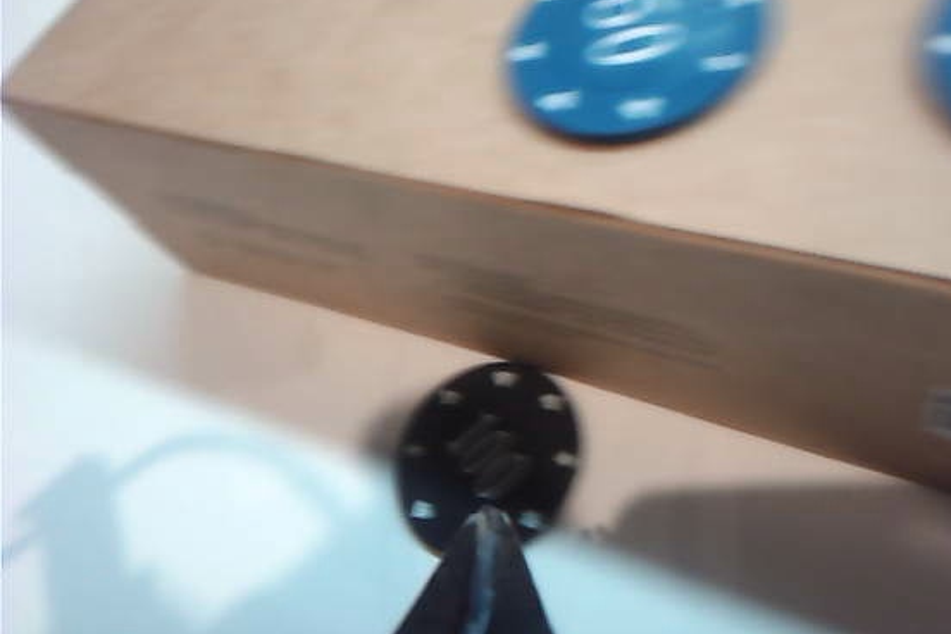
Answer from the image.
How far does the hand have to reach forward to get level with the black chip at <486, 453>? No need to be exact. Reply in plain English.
Counting only the direction the gripper points, the black chip at <486, 453> is ahead of the jaw tips by 5 cm.
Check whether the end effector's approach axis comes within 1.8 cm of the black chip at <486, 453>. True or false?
false
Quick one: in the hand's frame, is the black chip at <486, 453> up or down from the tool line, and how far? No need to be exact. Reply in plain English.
The up/down offset of the black chip at <486, 453> from the tool axis, in the end effector's frame, is 4 cm down.
